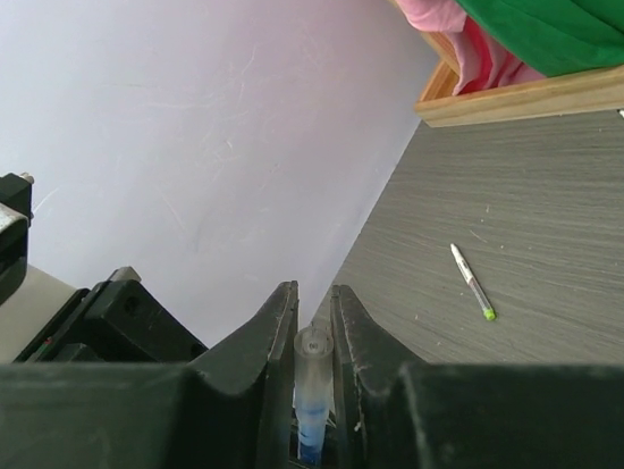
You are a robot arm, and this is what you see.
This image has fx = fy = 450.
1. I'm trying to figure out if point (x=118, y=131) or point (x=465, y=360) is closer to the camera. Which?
point (x=465, y=360)
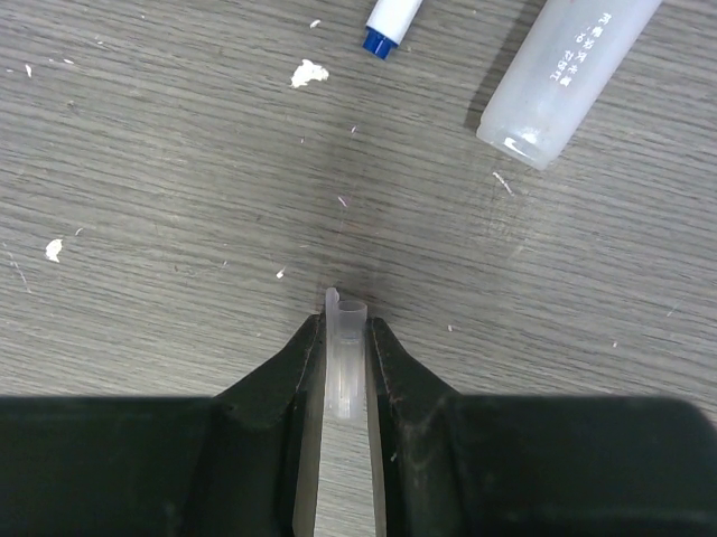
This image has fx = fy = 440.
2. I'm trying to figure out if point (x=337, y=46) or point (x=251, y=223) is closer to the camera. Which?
point (x=337, y=46)
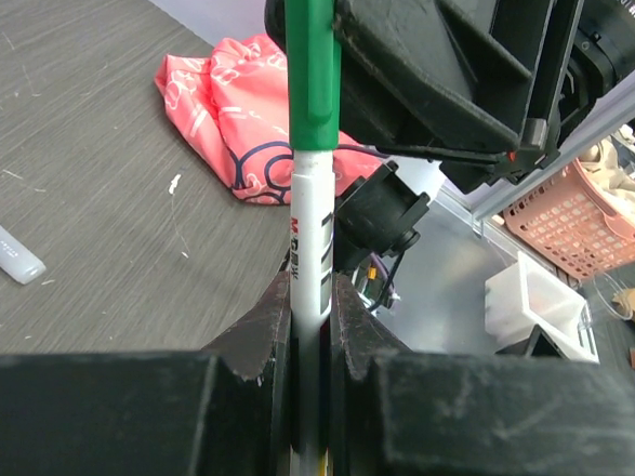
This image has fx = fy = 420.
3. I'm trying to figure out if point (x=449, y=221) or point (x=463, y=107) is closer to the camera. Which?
point (x=463, y=107)
